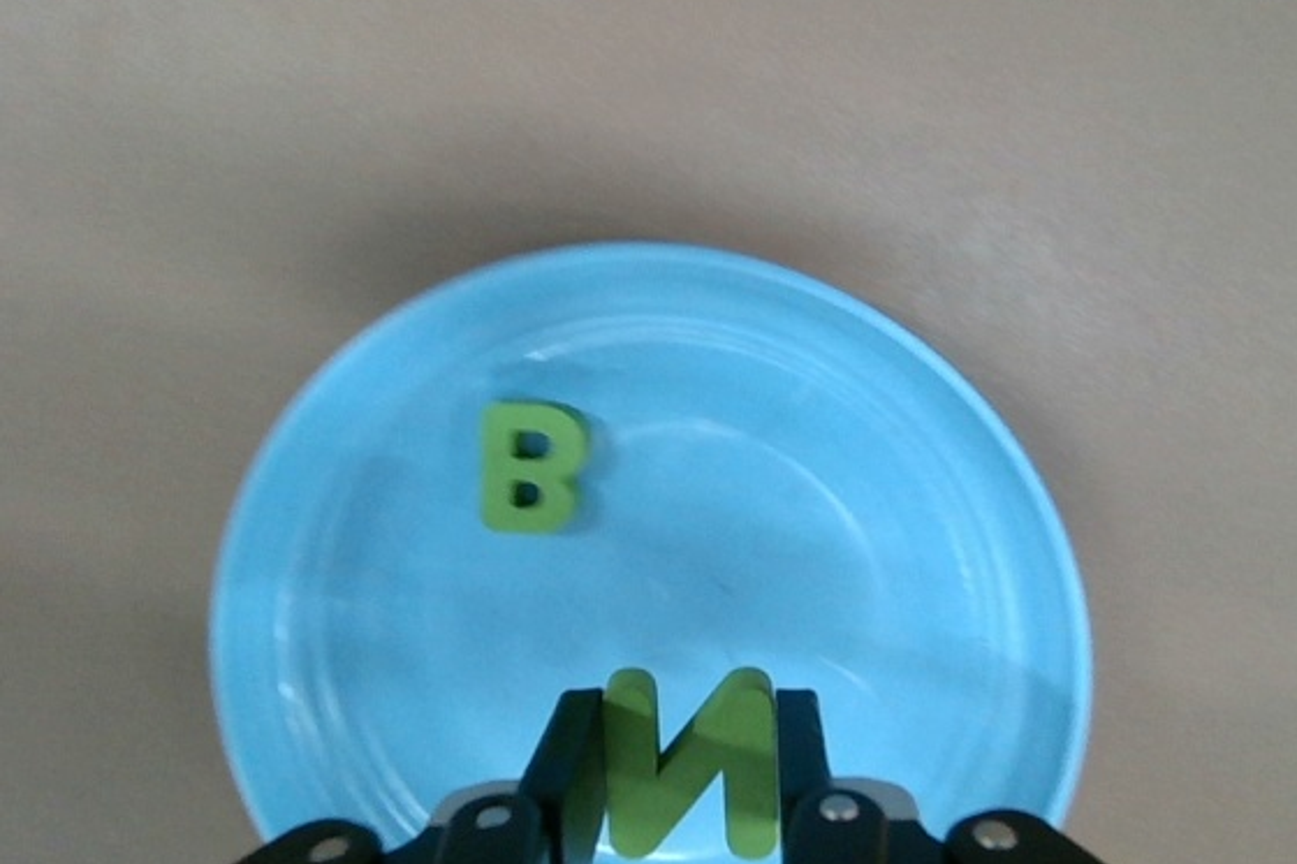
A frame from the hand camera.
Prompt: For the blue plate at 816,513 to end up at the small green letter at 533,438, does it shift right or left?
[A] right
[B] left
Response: B

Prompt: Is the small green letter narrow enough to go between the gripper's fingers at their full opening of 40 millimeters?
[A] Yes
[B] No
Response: A

